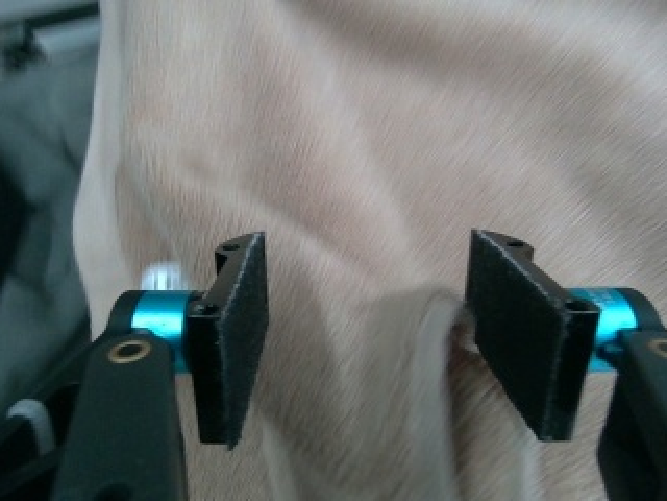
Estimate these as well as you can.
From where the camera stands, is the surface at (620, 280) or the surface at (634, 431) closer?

surface at (634, 431)

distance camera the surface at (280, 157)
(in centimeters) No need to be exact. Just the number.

17

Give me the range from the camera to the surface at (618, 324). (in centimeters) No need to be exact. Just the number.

8

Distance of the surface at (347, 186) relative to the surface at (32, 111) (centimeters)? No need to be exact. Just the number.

27

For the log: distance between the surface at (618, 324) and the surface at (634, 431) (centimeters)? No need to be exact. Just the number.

2

